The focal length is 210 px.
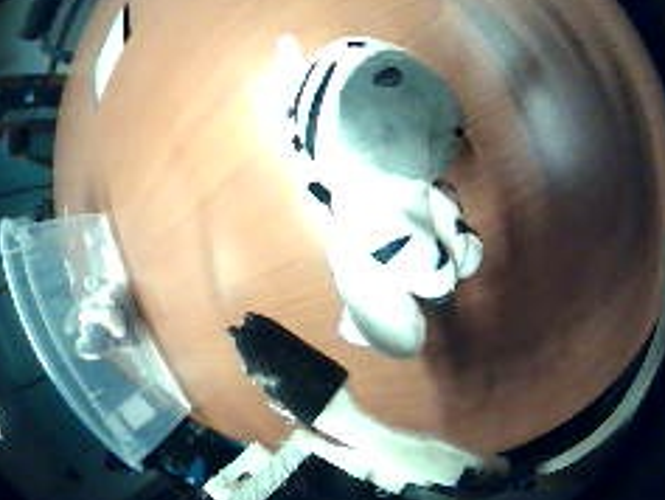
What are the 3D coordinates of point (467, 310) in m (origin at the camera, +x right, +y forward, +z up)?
(0.072, 0.104, -0.033)

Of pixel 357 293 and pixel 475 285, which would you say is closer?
pixel 357 293

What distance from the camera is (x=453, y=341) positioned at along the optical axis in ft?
0.367

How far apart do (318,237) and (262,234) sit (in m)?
0.037

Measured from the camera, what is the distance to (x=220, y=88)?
0.100 meters

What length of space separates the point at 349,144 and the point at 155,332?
363 millimetres

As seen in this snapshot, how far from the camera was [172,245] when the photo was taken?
16.0cm

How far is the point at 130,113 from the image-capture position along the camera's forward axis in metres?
0.132

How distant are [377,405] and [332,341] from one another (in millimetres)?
72

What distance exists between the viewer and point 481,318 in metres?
0.103

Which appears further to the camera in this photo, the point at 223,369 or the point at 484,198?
the point at 223,369

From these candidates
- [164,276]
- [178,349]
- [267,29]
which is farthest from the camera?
[178,349]

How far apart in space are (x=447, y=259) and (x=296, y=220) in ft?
0.265

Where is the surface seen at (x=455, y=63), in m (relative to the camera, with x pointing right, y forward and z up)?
(0.061, 0.067, 0.081)

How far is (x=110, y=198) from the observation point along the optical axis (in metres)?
0.188

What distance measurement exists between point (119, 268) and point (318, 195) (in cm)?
33.7

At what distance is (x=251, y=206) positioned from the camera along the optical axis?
0.397 feet

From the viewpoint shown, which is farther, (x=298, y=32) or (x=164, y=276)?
(x=164, y=276)

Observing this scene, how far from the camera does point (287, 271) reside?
5.04 inches

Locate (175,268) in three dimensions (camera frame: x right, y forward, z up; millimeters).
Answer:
(-147, 168, -21)

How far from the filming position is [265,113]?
99 millimetres

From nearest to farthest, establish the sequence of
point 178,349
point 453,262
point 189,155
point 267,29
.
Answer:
point 453,262
point 267,29
point 189,155
point 178,349

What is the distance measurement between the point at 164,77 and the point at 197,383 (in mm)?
377
